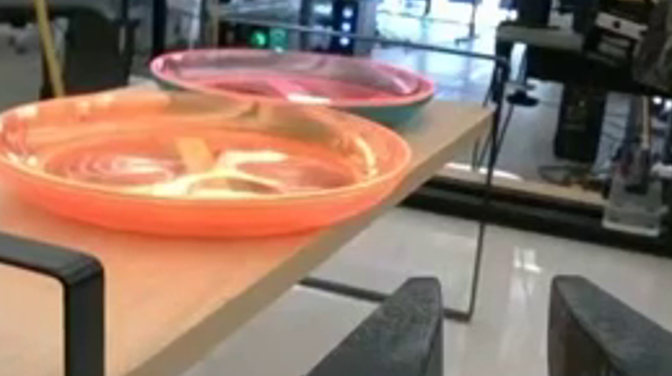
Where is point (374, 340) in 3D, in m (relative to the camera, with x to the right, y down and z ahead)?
(0.004, 0.015, 0.085)

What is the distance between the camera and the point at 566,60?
1.050 meters

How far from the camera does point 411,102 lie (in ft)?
1.479

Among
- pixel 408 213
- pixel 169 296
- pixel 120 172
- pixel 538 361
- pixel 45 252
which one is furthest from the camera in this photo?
pixel 408 213

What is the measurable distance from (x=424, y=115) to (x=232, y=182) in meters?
0.167

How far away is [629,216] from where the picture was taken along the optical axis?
75.4cm

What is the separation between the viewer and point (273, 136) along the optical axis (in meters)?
0.409

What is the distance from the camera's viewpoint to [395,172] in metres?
0.328

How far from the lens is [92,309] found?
7.01 inches

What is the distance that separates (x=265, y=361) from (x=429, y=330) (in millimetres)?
429

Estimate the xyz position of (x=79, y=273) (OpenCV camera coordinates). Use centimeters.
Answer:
(-5.1, 1.7, 17.5)

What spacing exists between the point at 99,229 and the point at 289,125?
0.473 feet

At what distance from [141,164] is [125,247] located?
3.75 inches

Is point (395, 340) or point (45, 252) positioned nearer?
point (395, 340)

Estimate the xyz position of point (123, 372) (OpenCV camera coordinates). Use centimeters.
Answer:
(-4.9, 4.3, 20.1)

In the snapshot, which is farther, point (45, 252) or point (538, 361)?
point (538, 361)

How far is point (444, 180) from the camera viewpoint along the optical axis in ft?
2.726

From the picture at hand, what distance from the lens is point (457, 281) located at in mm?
629

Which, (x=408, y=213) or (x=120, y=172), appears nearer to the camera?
(x=120, y=172)

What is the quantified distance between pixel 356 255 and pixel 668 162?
1.078 feet

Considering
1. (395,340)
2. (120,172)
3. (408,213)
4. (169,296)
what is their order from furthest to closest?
1. (408,213)
2. (120,172)
3. (169,296)
4. (395,340)

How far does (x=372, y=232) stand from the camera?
723 mm

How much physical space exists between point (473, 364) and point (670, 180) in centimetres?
35.0
